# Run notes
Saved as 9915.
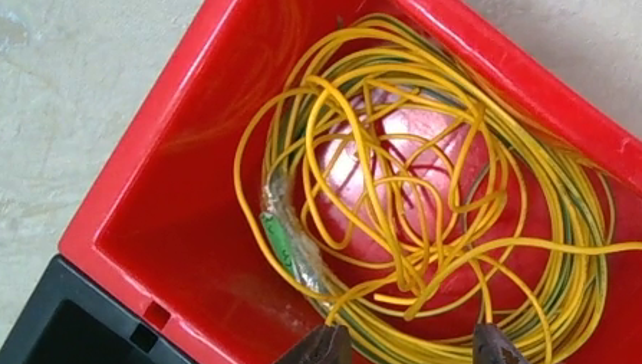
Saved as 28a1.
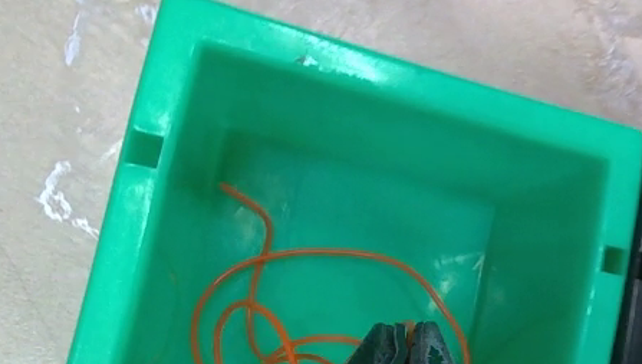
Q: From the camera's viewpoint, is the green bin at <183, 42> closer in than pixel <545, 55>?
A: Yes.
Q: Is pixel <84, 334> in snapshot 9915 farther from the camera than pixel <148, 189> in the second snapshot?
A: Yes.
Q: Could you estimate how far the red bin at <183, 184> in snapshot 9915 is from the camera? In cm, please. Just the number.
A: 20
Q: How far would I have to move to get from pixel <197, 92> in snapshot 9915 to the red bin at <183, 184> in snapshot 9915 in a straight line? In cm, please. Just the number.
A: 4
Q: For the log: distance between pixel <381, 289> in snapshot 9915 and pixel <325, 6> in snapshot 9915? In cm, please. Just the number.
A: 10
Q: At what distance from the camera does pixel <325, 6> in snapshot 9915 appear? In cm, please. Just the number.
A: 19
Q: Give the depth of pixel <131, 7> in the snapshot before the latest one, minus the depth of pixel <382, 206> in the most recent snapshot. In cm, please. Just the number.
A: 4
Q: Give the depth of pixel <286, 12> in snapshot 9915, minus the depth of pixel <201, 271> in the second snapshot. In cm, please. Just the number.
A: -3
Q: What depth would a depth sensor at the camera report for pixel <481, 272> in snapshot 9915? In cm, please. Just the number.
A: 22
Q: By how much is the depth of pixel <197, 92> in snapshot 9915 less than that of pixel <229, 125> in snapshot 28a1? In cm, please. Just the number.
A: 4
